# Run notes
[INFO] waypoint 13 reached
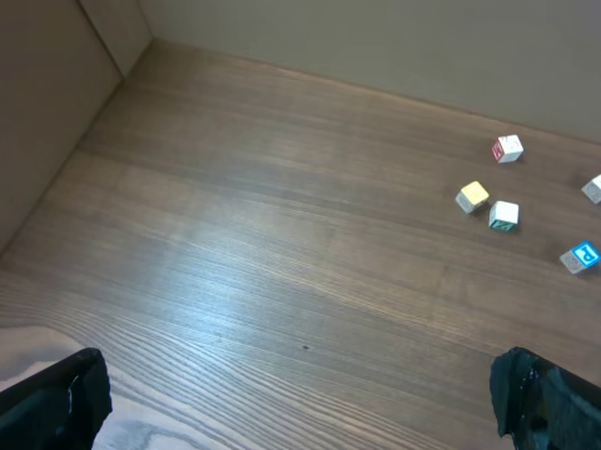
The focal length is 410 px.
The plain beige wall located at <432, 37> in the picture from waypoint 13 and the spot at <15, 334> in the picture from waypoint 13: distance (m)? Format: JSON {"value_m": 0.729}
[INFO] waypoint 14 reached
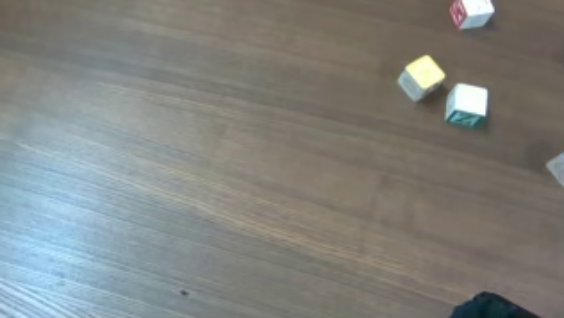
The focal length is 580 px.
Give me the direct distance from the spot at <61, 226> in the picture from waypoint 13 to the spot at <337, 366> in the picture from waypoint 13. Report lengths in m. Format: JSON {"value_m": 0.475}
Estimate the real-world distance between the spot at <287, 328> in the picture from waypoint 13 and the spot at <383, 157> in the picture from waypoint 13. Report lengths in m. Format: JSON {"value_m": 0.313}
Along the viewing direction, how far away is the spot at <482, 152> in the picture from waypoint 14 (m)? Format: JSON {"value_m": 0.626}
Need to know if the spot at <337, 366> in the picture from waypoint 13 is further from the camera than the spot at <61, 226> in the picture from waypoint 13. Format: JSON {"value": false}
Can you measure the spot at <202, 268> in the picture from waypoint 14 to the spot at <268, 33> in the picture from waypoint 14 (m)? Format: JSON {"value_m": 0.273}
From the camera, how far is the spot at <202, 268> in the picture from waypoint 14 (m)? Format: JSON {"value_m": 0.552}
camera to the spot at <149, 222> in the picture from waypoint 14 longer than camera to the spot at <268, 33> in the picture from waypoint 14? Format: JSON {"value": false}
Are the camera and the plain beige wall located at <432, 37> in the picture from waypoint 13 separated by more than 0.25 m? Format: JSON {"value": true}
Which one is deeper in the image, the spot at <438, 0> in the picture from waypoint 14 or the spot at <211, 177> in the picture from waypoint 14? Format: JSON {"value": "spot at <438, 0> in the picture from waypoint 14"}
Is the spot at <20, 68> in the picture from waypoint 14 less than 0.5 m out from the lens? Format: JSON {"value": false}
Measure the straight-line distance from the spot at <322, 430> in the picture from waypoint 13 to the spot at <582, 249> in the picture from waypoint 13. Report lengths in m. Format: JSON {"value_m": 0.420}
